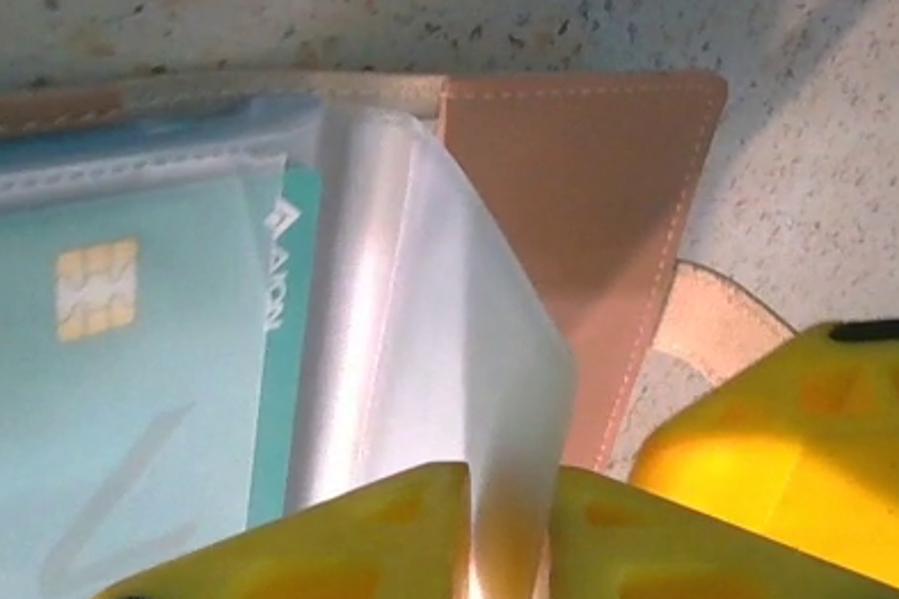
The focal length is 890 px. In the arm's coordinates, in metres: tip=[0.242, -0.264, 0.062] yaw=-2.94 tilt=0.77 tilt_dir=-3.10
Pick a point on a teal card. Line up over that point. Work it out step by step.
Teal card: at (10, 394)
Spot straight below the gripper: (501, 510)
Offset right in the image ≈ -0.033 m
Offset up in the image ≈ 0.012 m
Image right, in the arm's axes = (cos(yaw), sin(yaw)) = (cos(-2.94), sin(-2.94)) = (-0.980, -0.200)
Image up, in the arm's axes = (-sin(yaw), cos(yaw)) = (0.200, -0.980)
Move = offset right · image right + offset up · image up = -0.033 · (-0.980, -0.200) + 0.012 · (0.200, -0.980) = (0.035, -0.005) m
Goal = tip + move = (0.242, -0.264) + (0.035, -0.005) = (0.277, -0.269) m
Distance to move = √(0.035² + (-0.005)²) = 0.035 m
Lined up before the move (within 0.02 m)? 0.035 ≥ 0.02, so no
